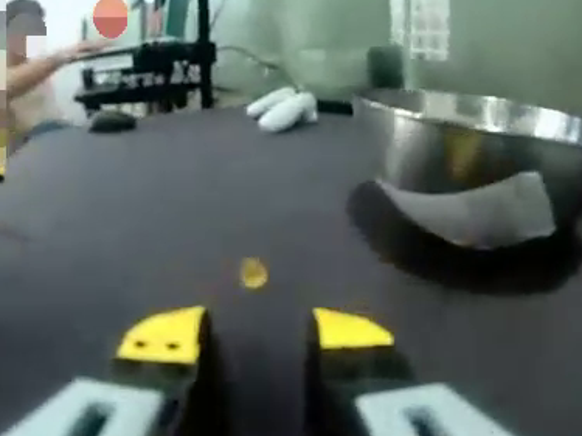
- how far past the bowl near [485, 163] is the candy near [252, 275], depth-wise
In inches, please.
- 2.2 inches
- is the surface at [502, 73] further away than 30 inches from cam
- No
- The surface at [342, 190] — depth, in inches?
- 11.4 inches
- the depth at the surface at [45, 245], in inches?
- 7.3 inches
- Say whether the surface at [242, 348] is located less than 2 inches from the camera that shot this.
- No
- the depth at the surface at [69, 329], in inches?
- 5.0 inches
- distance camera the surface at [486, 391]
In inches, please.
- 4.1 inches
